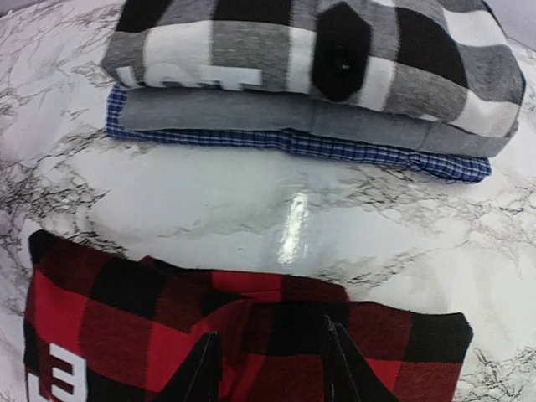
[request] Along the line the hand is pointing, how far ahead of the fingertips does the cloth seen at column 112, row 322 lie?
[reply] 0.8 inches
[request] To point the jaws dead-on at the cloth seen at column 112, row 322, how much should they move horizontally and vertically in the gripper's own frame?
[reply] Left 2.9 inches and down 0.8 inches
